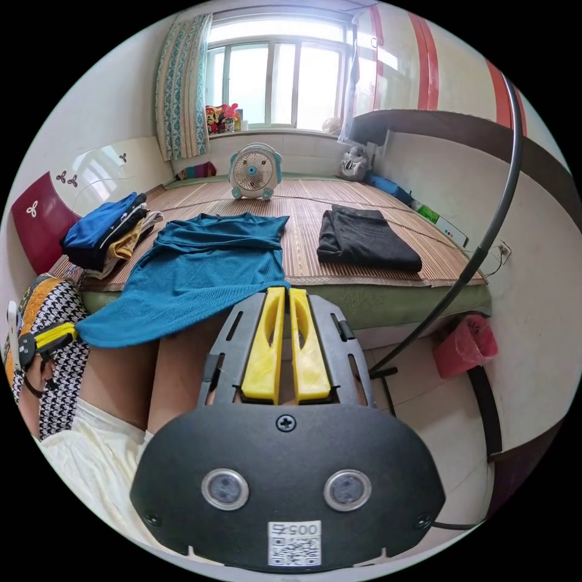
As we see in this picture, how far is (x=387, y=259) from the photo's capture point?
0.41 metres

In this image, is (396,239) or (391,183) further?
(391,183)

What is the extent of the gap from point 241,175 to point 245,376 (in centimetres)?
92.3

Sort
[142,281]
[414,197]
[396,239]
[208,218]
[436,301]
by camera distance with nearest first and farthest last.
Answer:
[142,281] < [436,301] < [396,239] < [208,218] < [414,197]

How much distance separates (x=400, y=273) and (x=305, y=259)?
0.28 metres

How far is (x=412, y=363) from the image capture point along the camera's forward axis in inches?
27.88

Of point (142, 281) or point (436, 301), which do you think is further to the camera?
point (436, 301)

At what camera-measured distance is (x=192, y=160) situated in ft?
3.90

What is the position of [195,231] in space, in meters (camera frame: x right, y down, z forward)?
(-0.328, -0.210, 0.490)

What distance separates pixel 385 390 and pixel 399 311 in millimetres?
460

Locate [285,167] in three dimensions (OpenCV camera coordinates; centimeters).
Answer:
(-7.6, -125.0, 139.9)

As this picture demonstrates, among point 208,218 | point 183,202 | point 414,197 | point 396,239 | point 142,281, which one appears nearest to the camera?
point 142,281

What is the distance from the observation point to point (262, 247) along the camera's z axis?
1.502 ft

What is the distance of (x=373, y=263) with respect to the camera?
41.6 cm

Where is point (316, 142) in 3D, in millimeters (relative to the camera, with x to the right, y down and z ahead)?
(217, -1444, 1232)

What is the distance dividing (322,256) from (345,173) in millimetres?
1414

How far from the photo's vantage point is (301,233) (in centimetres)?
54.1

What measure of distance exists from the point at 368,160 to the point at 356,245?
151.6cm

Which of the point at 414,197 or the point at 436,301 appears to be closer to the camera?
the point at 436,301

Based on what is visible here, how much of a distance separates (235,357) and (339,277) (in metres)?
0.37

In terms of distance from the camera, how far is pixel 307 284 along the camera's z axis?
1.273ft

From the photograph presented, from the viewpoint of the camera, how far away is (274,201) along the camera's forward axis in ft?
2.49

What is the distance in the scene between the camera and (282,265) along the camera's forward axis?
0.42m
